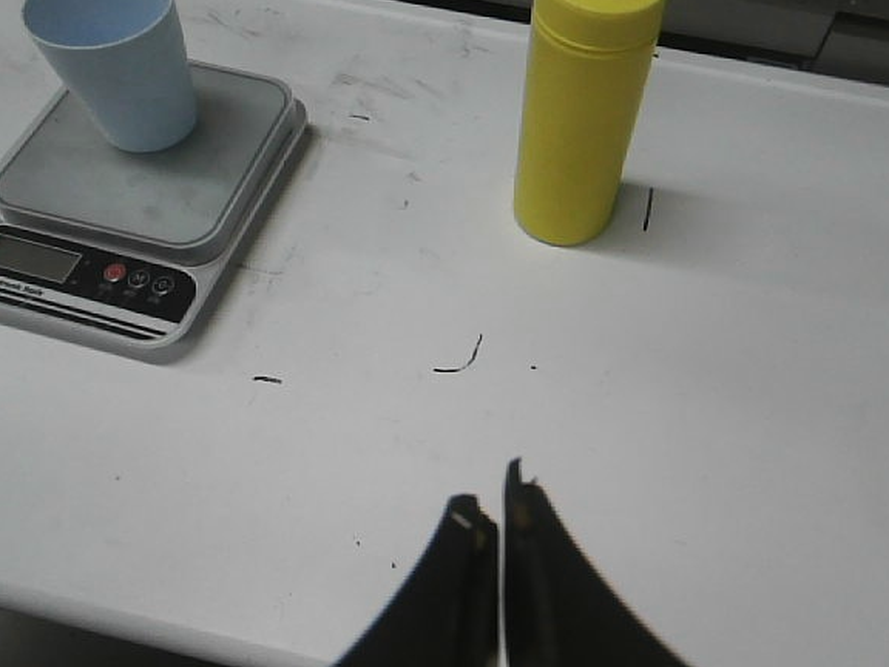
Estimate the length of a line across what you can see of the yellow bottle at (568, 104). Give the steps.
Physical span ≈ 5.8 cm
Edges: (525, 94), (633, 121)
Span in pixels = √((633 − 525)² + (121 − 94)²) = 111 px
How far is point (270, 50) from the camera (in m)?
0.568
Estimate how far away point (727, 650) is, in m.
0.355
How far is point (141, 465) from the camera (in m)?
0.392
